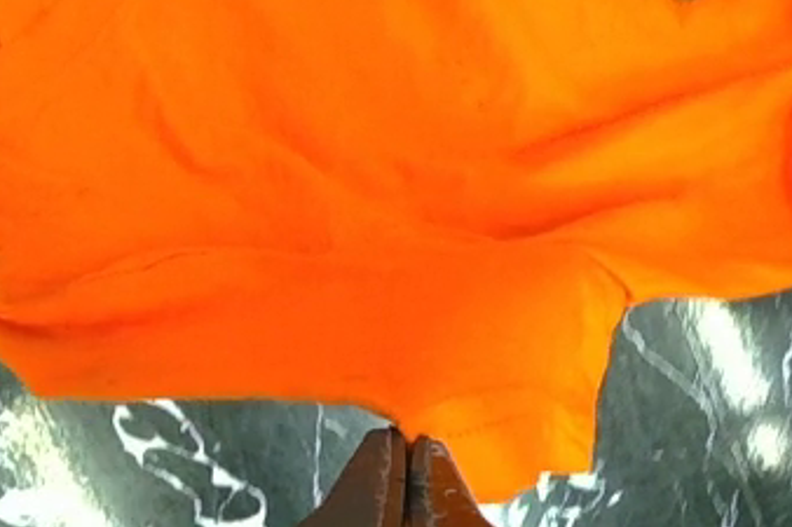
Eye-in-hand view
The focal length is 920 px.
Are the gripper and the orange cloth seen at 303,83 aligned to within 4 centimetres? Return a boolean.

False

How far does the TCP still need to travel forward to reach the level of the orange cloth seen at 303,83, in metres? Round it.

~0.21 metres

